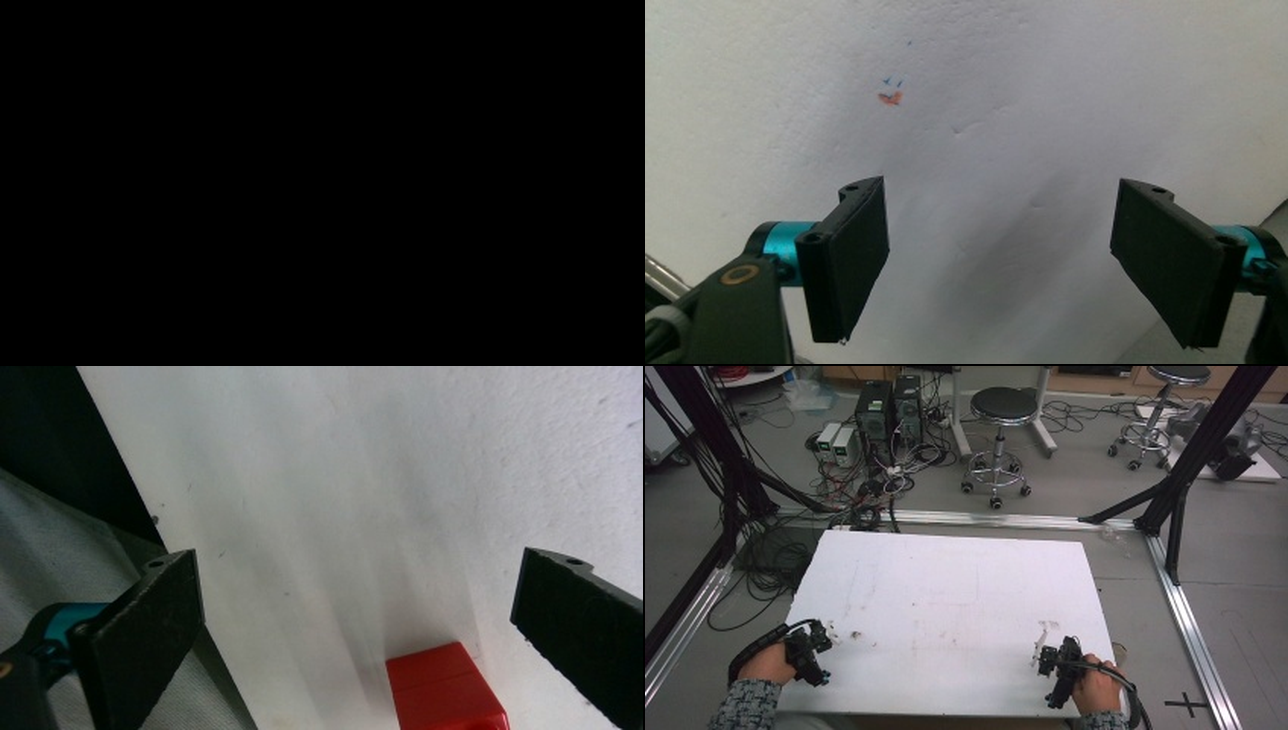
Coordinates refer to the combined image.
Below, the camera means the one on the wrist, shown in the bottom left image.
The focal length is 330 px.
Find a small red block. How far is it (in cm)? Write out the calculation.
Pixel: (443, 688)
Edges: (394, 704), (488, 684)
Apparent size = √((488 − 394)² + (704 − 684)²) = 96 px
Physical size ≈ 3.1 cm
Distance from the camera = focal length × physical size ÷ apparent size = 330 × 3.1 ÷ 96 = 10.7 cm
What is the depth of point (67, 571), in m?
0.20
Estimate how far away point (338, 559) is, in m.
0.12
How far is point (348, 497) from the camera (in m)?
0.12
